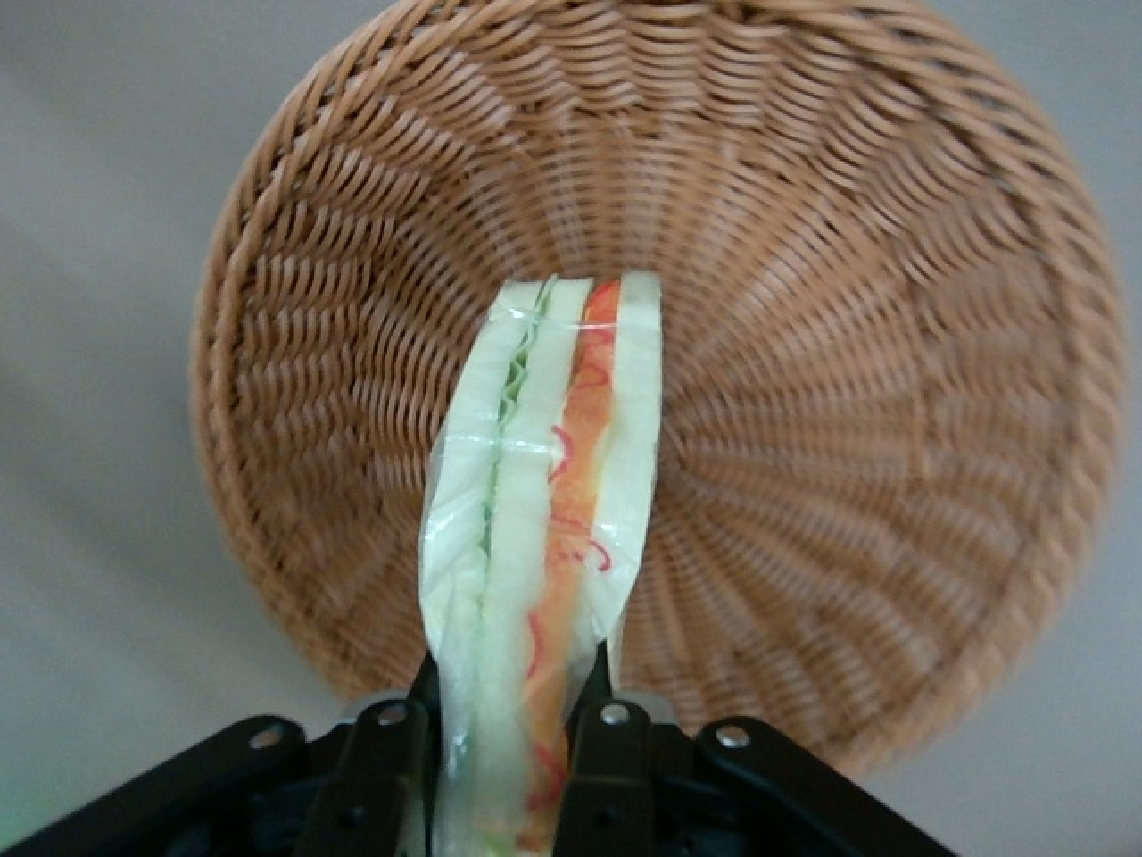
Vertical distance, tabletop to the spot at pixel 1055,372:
2 in
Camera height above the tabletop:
10 in
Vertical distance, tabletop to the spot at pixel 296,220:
2 in
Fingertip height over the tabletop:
5 in
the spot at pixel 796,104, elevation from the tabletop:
1 in
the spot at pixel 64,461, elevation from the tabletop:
0 in
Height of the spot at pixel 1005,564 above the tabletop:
2 in
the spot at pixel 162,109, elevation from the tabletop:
0 in
